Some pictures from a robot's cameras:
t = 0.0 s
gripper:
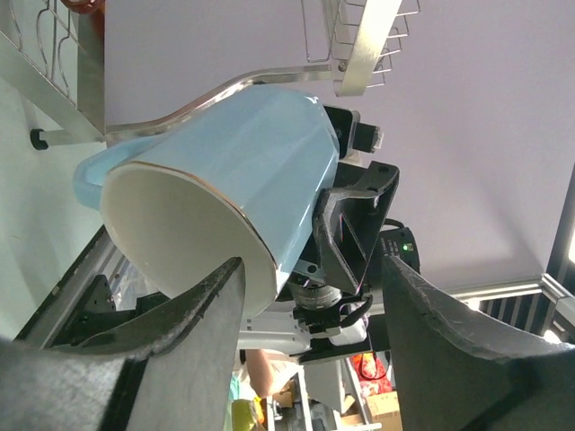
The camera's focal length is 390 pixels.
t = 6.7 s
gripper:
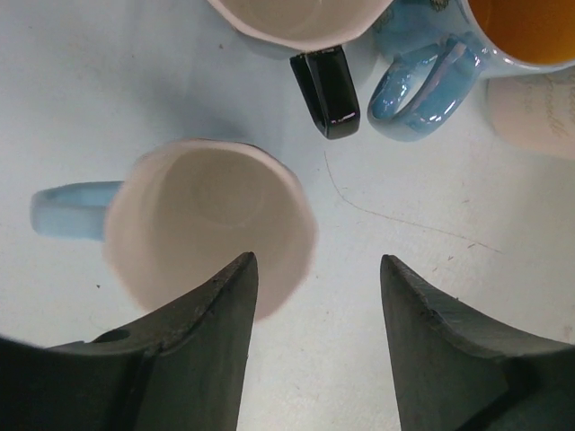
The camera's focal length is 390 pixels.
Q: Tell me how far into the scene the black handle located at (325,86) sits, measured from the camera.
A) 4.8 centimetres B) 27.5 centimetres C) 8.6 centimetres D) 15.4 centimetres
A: D
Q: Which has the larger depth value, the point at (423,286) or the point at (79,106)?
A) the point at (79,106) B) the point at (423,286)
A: A
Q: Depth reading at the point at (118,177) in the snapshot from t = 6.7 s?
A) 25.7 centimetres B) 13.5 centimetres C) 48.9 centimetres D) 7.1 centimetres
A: A
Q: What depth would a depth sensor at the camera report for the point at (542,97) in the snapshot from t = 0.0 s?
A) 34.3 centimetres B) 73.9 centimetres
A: B
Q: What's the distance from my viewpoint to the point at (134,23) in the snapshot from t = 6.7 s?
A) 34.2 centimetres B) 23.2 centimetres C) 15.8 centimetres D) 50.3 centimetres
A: B
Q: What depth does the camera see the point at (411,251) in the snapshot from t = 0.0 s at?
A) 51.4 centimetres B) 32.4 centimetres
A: B
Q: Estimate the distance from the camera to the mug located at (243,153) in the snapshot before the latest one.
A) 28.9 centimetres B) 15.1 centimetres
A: B
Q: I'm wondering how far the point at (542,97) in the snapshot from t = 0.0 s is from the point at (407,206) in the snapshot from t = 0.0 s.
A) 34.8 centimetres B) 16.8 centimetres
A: A
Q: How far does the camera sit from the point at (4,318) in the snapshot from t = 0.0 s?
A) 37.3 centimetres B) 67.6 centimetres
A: A
